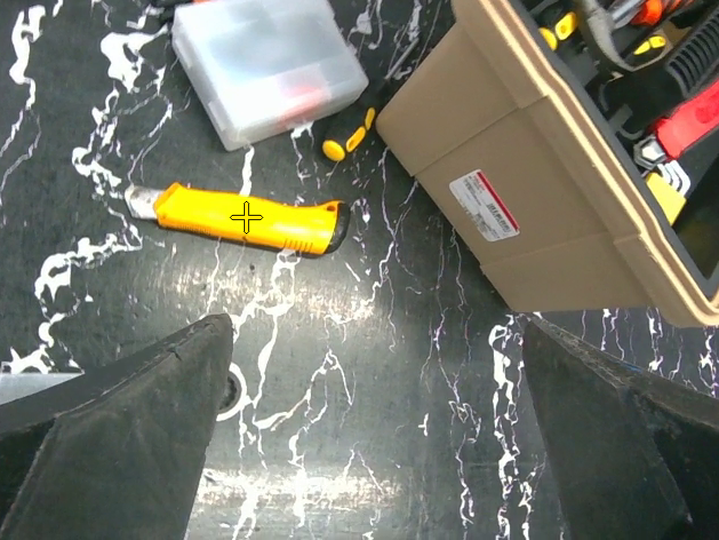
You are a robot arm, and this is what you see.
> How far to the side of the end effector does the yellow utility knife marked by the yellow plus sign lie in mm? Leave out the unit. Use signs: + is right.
-87
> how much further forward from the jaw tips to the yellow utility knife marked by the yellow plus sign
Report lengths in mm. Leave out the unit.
150
